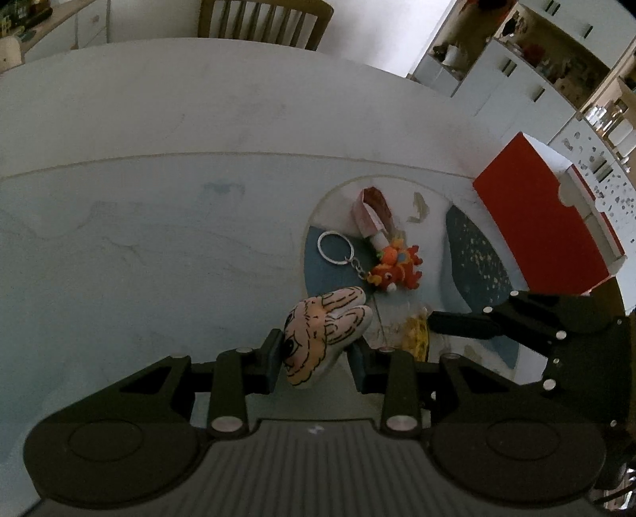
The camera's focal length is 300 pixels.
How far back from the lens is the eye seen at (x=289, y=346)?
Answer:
The eye seen at (x=289, y=346) appears at a camera distance of 14.2 cm.
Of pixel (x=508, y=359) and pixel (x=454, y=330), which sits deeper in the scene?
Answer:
Between pixel (x=508, y=359) and pixel (x=454, y=330), the one lying at greater depth is pixel (x=508, y=359).
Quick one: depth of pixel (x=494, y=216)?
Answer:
In this image, the depth of pixel (x=494, y=216) is roughly 34.4 cm.
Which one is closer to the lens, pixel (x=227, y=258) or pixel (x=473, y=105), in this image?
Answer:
Measured from the camera, the closer of pixel (x=227, y=258) and pixel (x=473, y=105) is pixel (x=227, y=258).
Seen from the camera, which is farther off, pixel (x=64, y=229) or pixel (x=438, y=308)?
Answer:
Out of pixel (x=64, y=229) and pixel (x=438, y=308), the one further from the camera is pixel (x=438, y=308).
